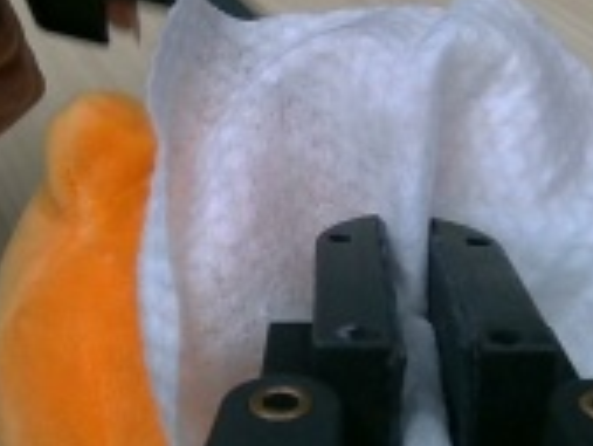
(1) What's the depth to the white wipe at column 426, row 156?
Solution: 115 mm.
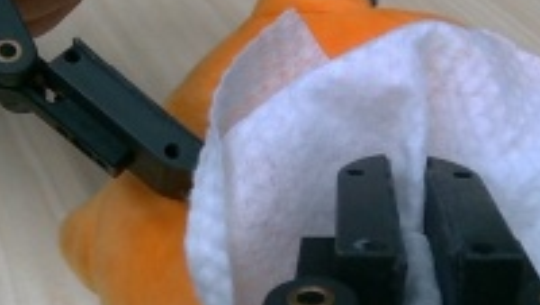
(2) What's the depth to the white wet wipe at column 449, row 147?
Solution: 120 mm.
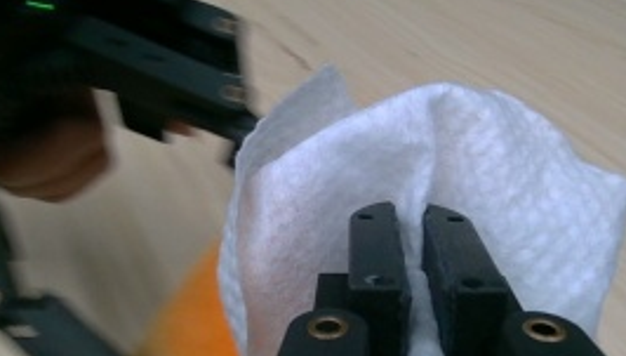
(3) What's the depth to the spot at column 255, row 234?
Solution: 117 mm.
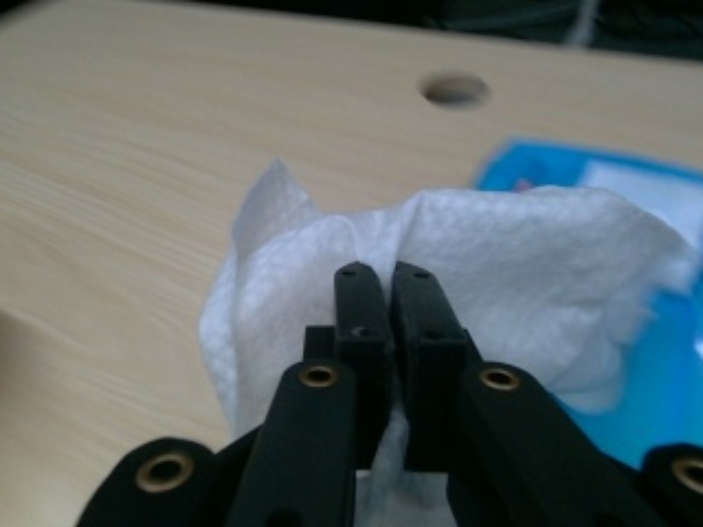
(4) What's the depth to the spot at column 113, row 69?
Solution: 426 mm.
